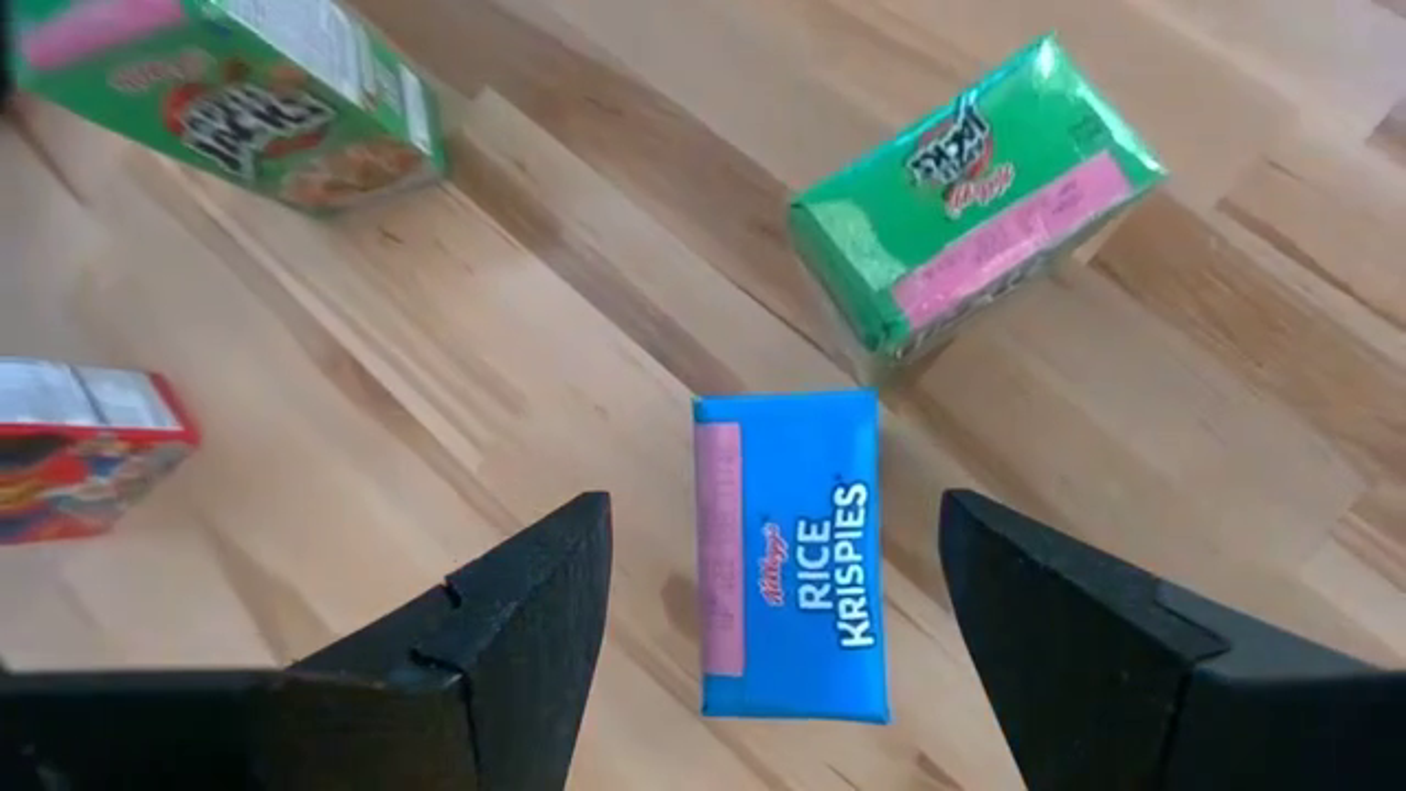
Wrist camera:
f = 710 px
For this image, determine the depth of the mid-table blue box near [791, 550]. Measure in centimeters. 15.0cm
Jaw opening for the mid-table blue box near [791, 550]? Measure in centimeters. 3.9cm
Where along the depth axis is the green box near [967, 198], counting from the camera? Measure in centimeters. 15.2cm
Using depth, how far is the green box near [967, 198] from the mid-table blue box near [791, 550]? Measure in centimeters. 8.4cm
